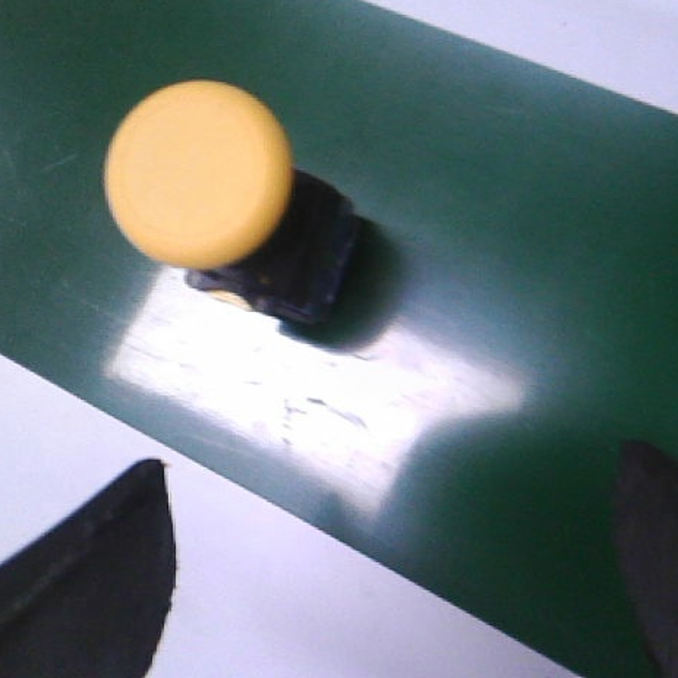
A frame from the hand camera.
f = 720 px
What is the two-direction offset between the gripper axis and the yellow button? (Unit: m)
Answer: 0.038m to the left and 0.049m up to line up with the yellow button.
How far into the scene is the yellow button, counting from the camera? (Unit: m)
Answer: It's 0.133m away.
